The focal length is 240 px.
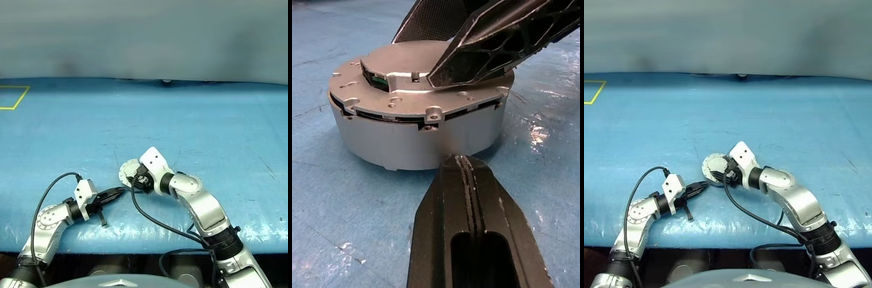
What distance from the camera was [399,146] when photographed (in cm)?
9.6

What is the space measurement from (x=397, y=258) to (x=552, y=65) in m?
0.228

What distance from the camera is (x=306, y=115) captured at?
0.513 feet

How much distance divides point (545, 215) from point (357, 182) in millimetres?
87

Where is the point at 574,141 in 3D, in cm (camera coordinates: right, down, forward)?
(8.3, -0.2, 13.7)

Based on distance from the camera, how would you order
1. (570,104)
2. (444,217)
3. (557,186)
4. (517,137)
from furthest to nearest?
(570,104) → (517,137) → (557,186) → (444,217)

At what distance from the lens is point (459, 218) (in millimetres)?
60

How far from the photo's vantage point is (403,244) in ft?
0.295

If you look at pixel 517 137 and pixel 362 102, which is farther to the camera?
pixel 517 137

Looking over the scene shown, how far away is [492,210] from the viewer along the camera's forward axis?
0.063 metres

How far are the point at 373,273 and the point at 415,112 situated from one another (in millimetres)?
60

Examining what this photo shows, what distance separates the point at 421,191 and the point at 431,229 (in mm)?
48

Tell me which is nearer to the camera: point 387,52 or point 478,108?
point 478,108

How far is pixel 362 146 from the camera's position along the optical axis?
0.102m

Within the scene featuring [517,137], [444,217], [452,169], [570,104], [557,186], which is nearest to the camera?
[444,217]

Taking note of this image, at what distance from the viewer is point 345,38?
292 mm

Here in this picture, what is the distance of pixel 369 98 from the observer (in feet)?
0.317

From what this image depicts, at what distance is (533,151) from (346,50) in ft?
0.744

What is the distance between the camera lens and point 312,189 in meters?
0.110

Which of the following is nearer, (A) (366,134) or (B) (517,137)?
(A) (366,134)

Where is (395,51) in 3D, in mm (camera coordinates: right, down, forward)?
(-21, -48, 121)

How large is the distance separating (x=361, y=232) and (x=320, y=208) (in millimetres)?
24

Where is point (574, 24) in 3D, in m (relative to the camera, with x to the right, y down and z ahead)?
(0.054, -0.047, 0.088)
